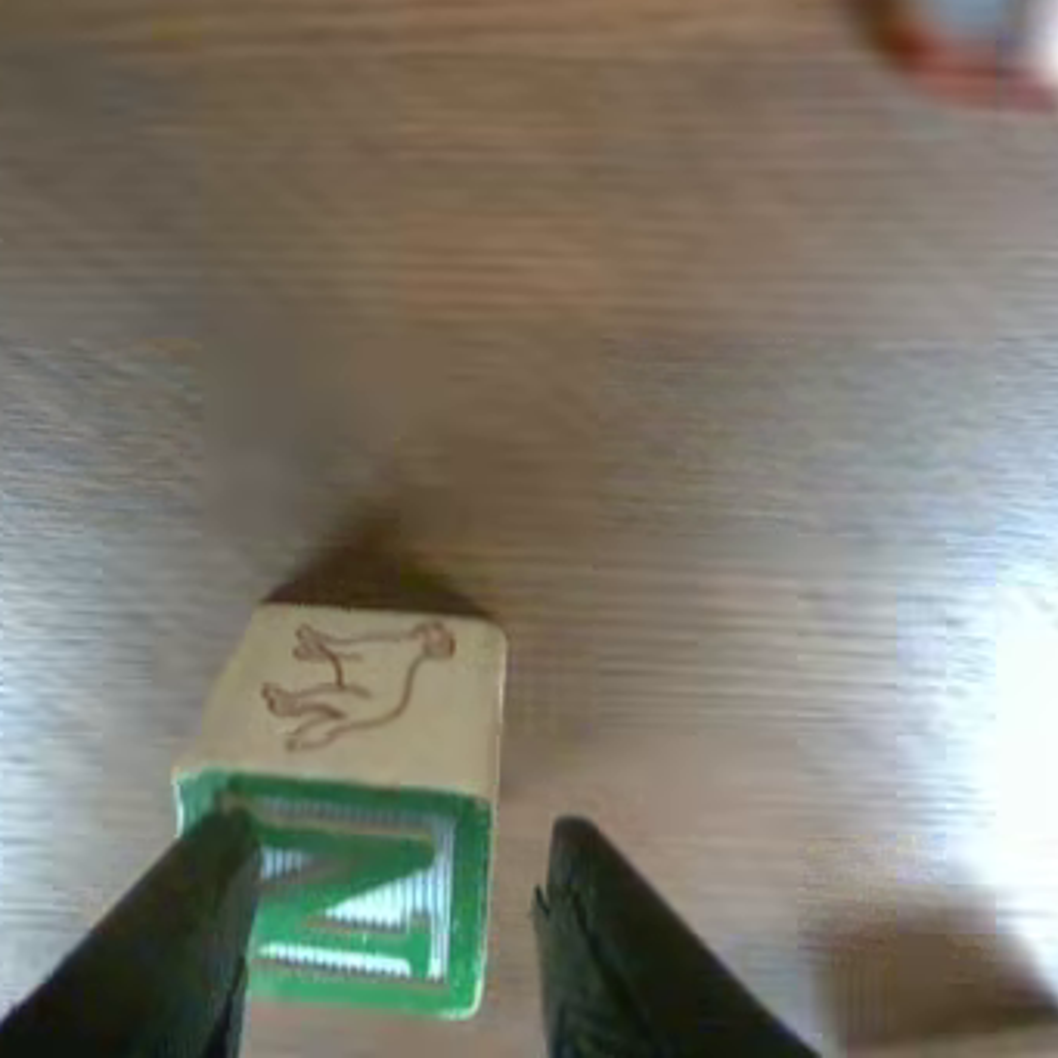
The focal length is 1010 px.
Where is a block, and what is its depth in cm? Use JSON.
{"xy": [355, 705], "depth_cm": 10.0}
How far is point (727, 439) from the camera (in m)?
0.10
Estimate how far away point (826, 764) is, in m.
0.12
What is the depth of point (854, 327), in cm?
9.7
